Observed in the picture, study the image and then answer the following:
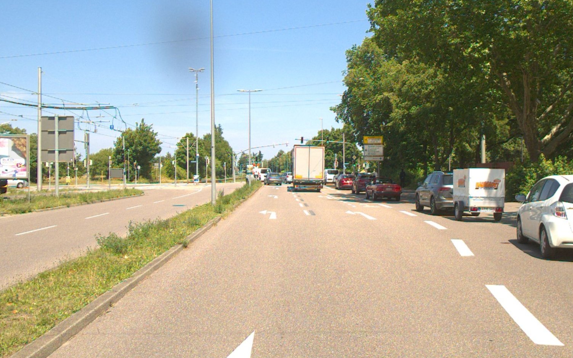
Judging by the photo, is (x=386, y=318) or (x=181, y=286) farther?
(x=181, y=286)

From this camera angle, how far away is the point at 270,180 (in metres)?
71.8

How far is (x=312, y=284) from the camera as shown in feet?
28.0

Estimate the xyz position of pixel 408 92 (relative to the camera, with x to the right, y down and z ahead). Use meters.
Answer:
(9.81, -6.63, 49.23)

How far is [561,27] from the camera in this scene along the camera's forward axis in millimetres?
29534

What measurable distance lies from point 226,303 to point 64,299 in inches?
74.6

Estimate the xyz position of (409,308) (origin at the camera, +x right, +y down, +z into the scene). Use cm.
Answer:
(141, 141, 703)

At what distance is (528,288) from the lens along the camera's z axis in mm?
8224

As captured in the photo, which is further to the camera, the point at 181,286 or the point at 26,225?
the point at 26,225

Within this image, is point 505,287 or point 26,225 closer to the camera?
point 505,287

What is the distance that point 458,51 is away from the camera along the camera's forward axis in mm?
33734

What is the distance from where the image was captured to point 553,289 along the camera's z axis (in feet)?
26.7

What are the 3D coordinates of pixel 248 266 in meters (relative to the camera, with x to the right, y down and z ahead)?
(-0.61, 1.36, 10.05)

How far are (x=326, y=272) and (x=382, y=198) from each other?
26.9 meters

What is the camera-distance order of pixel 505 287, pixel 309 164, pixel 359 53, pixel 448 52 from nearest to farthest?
pixel 505 287
pixel 448 52
pixel 309 164
pixel 359 53

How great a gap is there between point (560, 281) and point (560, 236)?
2256 mm

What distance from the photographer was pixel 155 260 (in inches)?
404

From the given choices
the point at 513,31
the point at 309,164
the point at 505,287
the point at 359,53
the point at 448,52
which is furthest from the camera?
the point at 359,53

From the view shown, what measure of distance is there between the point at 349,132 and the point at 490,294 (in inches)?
2627

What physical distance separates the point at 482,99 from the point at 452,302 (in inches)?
1275

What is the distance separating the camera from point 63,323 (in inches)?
236

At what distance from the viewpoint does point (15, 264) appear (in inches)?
434

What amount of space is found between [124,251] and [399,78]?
159 feet
